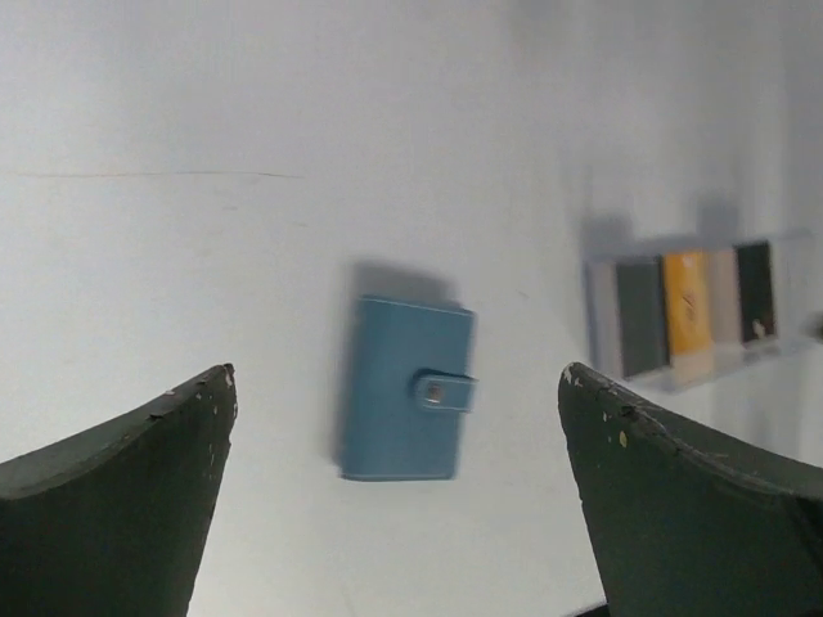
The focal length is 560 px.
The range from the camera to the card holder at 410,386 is 32.2 cm.
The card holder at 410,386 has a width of 7.7 cm.
